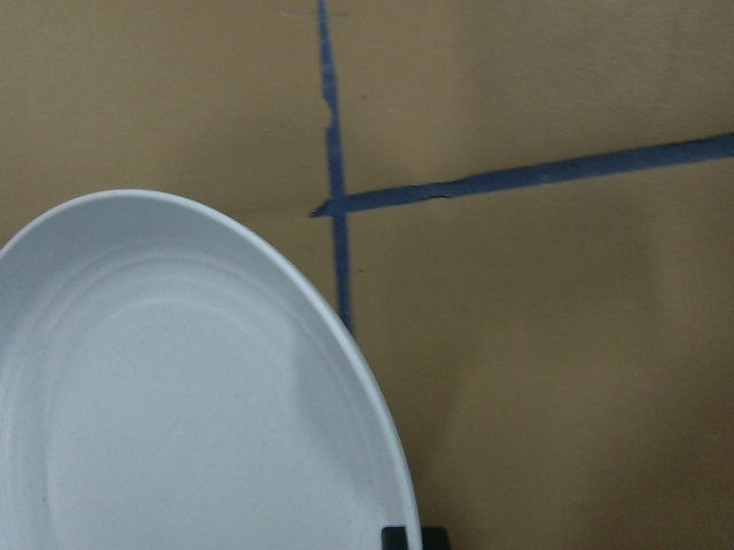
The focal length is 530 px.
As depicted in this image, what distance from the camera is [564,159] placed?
257mm

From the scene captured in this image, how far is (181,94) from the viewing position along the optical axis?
0.354m

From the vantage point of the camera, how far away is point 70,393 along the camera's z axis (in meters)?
0.218

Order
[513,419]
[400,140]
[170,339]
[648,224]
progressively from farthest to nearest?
[400,140] > [513,419] > [648,224] > [170,339]

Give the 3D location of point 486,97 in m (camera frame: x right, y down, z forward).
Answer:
(0.061, -0.090, 0.272)

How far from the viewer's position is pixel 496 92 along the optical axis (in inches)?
10.62

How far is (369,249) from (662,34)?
0.173 m

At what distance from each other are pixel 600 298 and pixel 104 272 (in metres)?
0.216

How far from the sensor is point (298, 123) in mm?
320

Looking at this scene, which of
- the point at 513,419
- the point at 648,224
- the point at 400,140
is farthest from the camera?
the point at 400,140

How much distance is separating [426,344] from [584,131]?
13.2 cm

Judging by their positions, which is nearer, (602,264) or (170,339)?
(170,339)

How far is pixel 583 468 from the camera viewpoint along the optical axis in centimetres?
25.2

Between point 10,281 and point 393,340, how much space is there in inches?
6.92

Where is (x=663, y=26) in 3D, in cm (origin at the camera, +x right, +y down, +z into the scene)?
(13.5, -11.3, 24.1)

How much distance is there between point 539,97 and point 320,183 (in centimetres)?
12.6

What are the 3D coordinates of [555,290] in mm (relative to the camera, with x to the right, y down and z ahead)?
(91, 8, 258)

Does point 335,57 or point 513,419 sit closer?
point 513,419

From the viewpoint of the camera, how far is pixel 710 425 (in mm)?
232

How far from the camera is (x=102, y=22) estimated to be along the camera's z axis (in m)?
0.389

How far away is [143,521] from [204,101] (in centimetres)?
25.2

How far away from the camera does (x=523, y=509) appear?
26.2 cm

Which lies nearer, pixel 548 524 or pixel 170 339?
pixel 170 339
